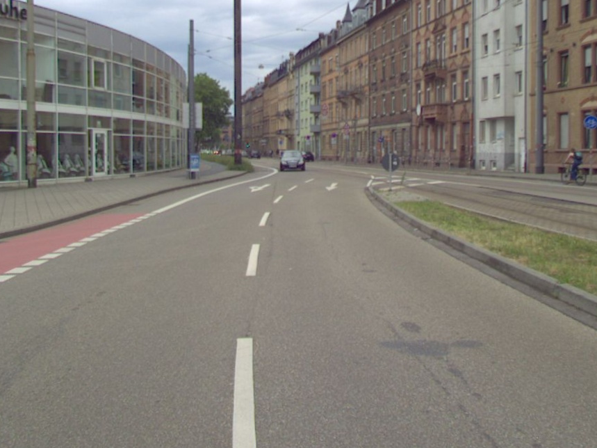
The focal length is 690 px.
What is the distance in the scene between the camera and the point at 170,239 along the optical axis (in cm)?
1238

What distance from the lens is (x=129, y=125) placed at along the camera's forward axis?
1377 inches

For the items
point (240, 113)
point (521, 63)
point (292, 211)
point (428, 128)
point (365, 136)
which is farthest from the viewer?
point (365, 136)

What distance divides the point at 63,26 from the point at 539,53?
25.4 m

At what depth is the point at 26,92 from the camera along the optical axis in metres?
27.6

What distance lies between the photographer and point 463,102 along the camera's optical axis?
165 ft

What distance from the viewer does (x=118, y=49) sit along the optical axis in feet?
109

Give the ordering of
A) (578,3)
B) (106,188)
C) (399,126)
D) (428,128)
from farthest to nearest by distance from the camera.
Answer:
(399,126) > (428,128) > (578,3) > (106,188)

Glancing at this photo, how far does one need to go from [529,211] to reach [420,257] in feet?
24.5

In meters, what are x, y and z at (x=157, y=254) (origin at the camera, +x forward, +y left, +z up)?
(10.61, 2.16, -0.44)

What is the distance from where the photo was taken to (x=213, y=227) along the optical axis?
14.4 meters

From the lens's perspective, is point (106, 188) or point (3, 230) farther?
point (106, 188)

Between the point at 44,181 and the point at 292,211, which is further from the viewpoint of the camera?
the point at 44,181

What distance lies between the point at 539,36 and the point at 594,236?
1230 inches

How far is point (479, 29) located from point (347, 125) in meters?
28.4

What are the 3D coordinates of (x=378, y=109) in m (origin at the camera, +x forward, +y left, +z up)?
(70.66, -8.14, 11.39)

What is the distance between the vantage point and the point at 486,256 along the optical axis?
29.7 ft

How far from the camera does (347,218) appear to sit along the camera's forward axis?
15.3 m

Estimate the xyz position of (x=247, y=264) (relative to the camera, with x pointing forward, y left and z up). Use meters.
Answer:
(9.40, 0.69, -0.52)

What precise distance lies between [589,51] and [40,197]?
28.0m

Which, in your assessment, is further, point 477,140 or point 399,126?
point 399,126

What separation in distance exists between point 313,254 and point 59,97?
22.3 m

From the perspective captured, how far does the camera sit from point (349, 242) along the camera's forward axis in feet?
36.8
